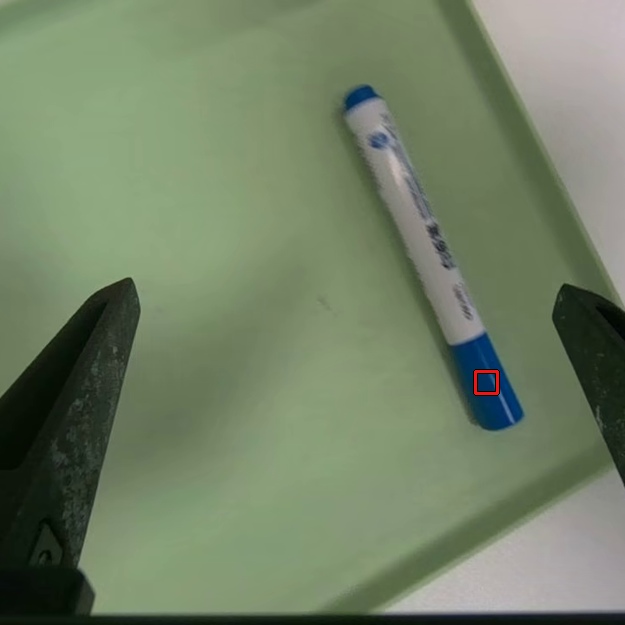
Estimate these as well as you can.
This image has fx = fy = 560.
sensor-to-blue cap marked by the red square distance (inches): 9
